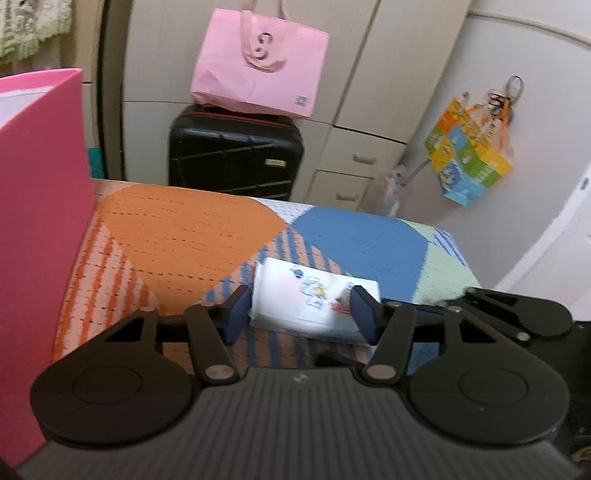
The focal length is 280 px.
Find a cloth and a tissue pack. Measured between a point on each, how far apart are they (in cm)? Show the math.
Cloth: pixel (191, 228), depth ≈ 19.1 cm
Tissue pack: pixel (314, 297), depth ≈ 14.9 cm
Offset across the image ≈ 9.5 cm
Depth offset = 19.1 - 14.9 = 4.2 cm
Distance = √(offset across the image² + depth offset²) = √(9.5² + 4.2²) = 10.4 cm
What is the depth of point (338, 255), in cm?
21.7
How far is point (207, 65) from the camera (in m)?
0.555
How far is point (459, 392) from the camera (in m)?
0.047
